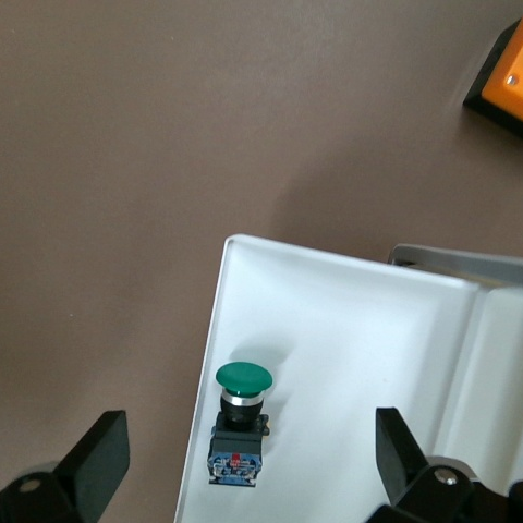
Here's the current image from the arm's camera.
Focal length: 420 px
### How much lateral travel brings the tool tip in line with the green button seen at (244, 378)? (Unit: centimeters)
Left: 1.1 cm

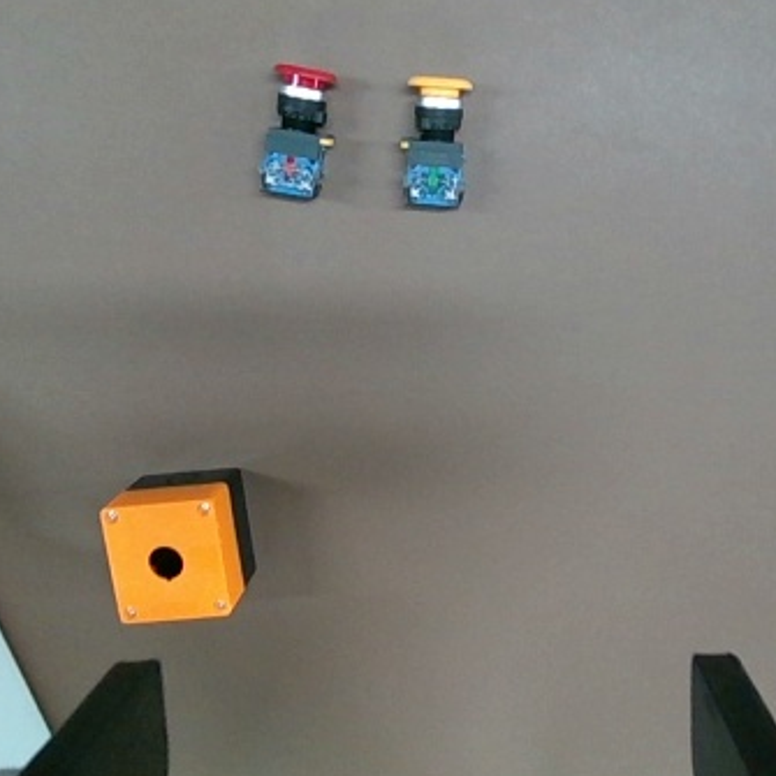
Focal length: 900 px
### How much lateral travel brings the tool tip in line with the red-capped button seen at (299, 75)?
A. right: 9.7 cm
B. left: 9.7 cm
B.

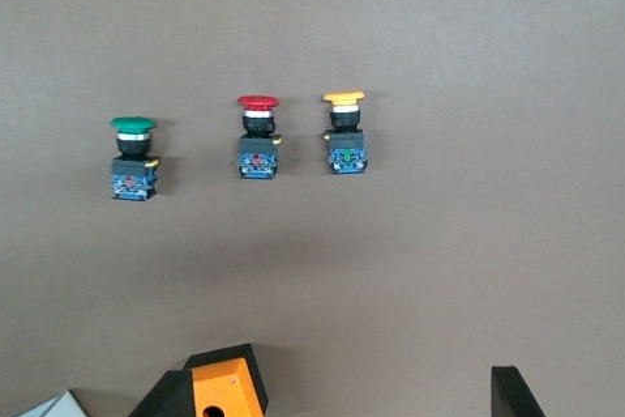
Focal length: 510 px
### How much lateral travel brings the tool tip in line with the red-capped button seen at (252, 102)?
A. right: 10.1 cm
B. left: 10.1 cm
B.

